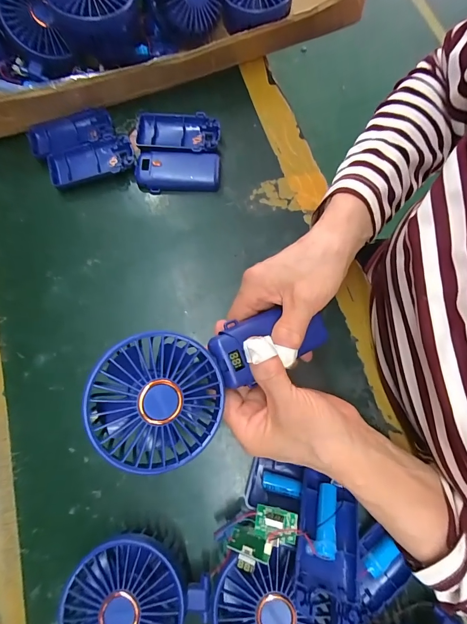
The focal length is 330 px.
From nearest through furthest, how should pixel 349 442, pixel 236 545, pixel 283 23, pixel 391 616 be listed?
1. pixel 349 442
2. pixel 236 545
3. pixel 391 616
4. pixel 283 23

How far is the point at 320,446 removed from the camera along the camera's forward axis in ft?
0.68

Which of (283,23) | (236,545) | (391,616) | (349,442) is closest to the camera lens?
(349,442)

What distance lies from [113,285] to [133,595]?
25.8 cm

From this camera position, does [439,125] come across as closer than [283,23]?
Yes

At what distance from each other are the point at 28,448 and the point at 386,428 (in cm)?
32.6

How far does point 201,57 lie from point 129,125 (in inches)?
4.45

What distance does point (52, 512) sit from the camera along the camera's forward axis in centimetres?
28.3

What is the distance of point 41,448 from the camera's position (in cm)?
29.7

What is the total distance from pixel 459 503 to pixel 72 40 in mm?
560

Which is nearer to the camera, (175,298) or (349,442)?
(349,442)

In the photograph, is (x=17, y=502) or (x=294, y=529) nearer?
(x=294, y=529)

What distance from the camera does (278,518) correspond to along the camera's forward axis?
230 mm

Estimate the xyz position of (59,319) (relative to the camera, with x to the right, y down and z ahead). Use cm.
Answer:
(-17.8, 0.7, 33.3)

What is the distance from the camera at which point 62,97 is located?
364mm

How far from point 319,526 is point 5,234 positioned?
41.5 cm

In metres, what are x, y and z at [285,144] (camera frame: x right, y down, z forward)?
(0.061, -0.196, 0.381)

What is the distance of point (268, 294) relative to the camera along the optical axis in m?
0.24

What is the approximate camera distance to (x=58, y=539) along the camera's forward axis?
27.5 cm

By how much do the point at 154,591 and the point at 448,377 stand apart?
250 mm

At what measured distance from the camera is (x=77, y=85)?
1.164ft

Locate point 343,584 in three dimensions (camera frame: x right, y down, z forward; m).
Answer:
(0.077, 0.189, 0.227)

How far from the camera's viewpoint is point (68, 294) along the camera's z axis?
1.116 feet
